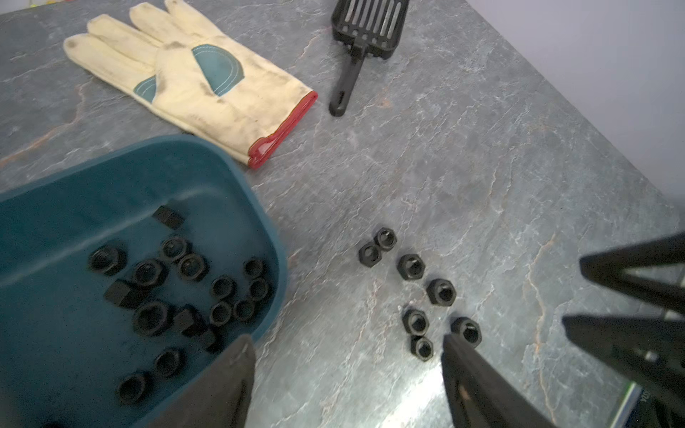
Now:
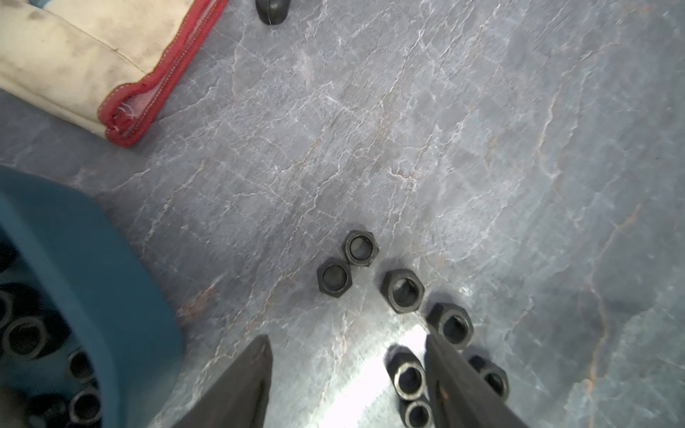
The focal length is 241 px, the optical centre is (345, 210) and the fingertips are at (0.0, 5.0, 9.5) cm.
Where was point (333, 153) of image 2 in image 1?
[368, 186]
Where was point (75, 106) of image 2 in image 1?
[234, 146]
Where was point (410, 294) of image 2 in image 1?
[417, 268]
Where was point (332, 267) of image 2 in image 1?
[370, 247]
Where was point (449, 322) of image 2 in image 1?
[441, 290]
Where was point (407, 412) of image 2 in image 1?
[416, 346]
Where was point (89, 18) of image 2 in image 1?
[243, 105]
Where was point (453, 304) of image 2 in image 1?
[443, 279]
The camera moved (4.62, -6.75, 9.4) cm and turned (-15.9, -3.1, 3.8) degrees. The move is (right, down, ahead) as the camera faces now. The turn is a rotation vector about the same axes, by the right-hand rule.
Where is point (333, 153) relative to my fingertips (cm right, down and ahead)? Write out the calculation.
Same point in image 1: (368, 186)
Lens distortion: small
With the camera's turn undone = (368, 186) rotated by (15.9, 3.1, -3.8) degrees = (379, 112)
Disparity in x = 379 - 333 = 46 px
Pixels from centre = 379 - 345 = 34 px
Depth = (focal length × move right - pixels from centre × move ahead) / disparity = (241 × 4.62 - 34 × 9.4) / 46 = (1113.42 - 319.6) / 46 = 793.82 / 46 = 17.3 cm
Right of the camera ≈ -0.8 cm
Down from the camera ≈ -3.8 cm
From the fingertips = (right, down, depth) - fingertips = (-0.8, -3.8, 17.3) - (0.0, 5.0, 9.5) = (-0.8, -8.8, 7.8) cm
Between the fingers? no
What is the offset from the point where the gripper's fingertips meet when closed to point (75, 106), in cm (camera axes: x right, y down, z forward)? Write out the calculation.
Same point in image 1: (234, 146)
Lens distortion: small
With the camera's turn undone = (234, 146) rotated by (15.9, 3.1, -3.8) degrees = (231, 78)
Disparity in x = 231 - 75 = 156 px
Pixels from centre = 231 - 345 = -114 px
Depth = (focal length × move right - pixels from centre × move ahead) / disparity = (241 × 4.62 - (-114) × 9.4) / 156 = (1113.42 - (-1071.6)) / 156 = 2185.02 / 156 = 14.0 cm
Right of the camera ≈ -15.7 cm
Down from the camera ≈ -5.7 cm
From the fingertips = (right, down, depth) - fingertips = (-15.7, -5.7, 14.0) - (0.0, 5.0, 9.5) = (-15.7, -10.7, 4.5) cm
Between the fingers? no
